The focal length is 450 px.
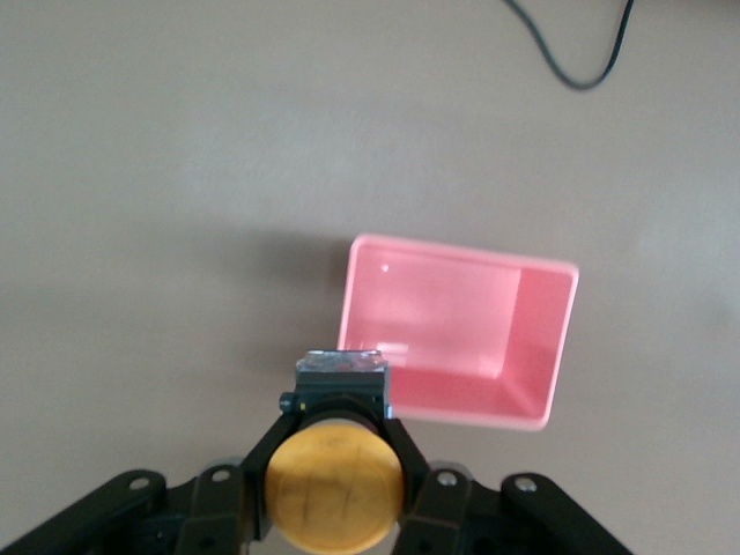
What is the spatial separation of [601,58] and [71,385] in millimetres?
472

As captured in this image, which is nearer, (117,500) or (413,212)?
(117,500)

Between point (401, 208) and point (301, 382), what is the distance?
0.203 meters

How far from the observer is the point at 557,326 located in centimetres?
29.6

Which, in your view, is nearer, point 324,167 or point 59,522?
point 59,522

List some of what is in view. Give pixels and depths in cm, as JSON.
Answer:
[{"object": "yellow button", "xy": [334, 488], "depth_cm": 12.1}]

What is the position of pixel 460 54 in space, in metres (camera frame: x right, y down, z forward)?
(0.064, -0.163, 0.324)

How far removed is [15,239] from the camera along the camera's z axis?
320 millimetres

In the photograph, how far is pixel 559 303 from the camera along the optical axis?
0.978 ft

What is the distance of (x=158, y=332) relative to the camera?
0.338 meters

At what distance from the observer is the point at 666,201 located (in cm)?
35.3

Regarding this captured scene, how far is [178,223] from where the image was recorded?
12.87 inches

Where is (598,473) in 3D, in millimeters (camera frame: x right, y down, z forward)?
(196, 169, 386)

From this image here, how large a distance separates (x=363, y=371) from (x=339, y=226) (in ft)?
0.606

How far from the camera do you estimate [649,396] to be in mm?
378

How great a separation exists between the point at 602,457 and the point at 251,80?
1.366ft

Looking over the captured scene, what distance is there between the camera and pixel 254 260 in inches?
13.20

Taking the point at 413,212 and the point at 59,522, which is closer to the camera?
the point at 59,522
